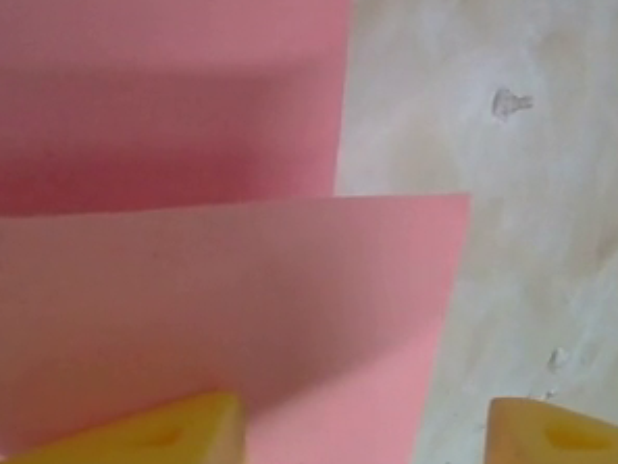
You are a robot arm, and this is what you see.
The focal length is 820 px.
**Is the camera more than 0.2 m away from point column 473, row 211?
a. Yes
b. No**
b. No

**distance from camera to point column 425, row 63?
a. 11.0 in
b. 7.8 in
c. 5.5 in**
c. 5.5 in

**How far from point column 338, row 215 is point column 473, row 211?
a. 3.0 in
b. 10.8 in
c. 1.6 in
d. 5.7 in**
c. 1.6 in

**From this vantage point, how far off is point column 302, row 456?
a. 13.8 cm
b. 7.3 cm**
a. 13.8 cm

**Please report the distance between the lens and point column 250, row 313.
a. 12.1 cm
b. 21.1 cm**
a. 12.1 cm

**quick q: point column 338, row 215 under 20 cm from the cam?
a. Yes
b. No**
a. Yes

